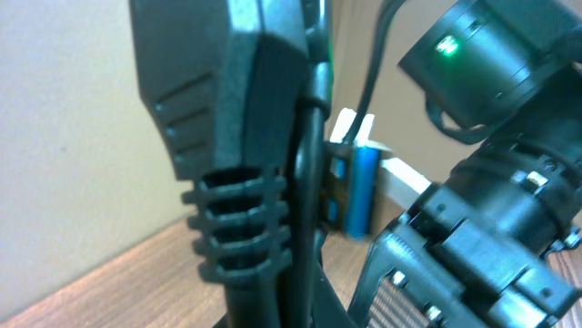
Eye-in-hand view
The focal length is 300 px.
* **depth to pixel (136,267):** 457 millimetres
* **pixel (494,135) depth estimate:** 164 millimetres
* **distance from camera to pixel (540,222):** 141 millimetres
